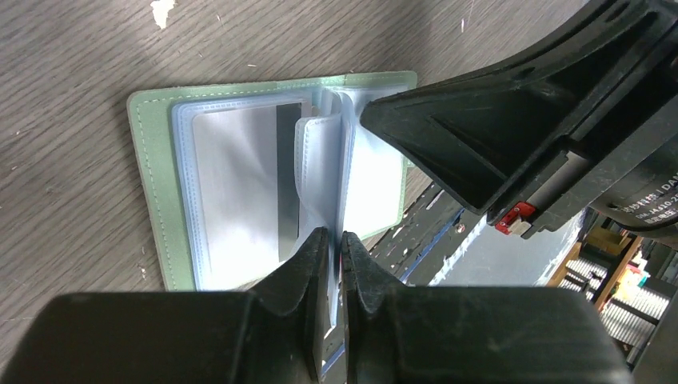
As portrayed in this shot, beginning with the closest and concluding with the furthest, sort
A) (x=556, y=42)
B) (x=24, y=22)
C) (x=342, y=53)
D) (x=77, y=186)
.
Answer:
(x=24, y=22) → (x=77, y=186) → (x=556, y=42) → (x=342, y=53)

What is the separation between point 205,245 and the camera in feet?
0.537

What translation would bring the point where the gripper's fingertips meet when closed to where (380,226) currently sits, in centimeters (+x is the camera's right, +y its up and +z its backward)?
(3.3, -0.5, -9.9)

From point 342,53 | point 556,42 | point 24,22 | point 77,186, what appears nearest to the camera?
point 24,22

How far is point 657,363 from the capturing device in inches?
116.64

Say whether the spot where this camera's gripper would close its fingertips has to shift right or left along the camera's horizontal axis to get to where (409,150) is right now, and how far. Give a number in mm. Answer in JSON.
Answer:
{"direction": "right", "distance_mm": 40}

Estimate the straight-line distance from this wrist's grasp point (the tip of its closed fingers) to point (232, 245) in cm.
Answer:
5.7

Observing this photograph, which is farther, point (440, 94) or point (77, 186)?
point (440, 94)

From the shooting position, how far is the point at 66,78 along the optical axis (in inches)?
4.25

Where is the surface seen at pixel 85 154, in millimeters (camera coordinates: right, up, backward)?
(-88, 14, -119)

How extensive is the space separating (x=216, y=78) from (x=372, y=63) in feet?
0.287

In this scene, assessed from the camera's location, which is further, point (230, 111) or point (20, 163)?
point (230, 111)

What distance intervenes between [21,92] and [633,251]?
3.558m

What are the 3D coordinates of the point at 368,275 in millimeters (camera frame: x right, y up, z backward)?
(8, -21, -90)

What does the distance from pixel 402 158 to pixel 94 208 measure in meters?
0.173

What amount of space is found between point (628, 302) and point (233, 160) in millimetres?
4113

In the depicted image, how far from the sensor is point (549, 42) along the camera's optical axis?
0.149 meters

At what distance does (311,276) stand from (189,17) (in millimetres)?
102

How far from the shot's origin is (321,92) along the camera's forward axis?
0.169 metres

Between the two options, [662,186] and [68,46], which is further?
[662,186]

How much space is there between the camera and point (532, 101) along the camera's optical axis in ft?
0.463

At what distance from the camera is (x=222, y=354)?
31 millimetres

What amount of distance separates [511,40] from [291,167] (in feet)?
0.707

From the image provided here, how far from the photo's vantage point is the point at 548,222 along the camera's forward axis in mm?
149

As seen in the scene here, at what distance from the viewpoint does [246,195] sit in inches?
6.61

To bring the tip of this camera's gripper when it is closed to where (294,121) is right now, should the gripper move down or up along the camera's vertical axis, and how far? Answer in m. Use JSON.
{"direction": "up", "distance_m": 0.053}

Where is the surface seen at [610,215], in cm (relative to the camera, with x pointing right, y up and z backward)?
(12.2, -0.9, -15.3)
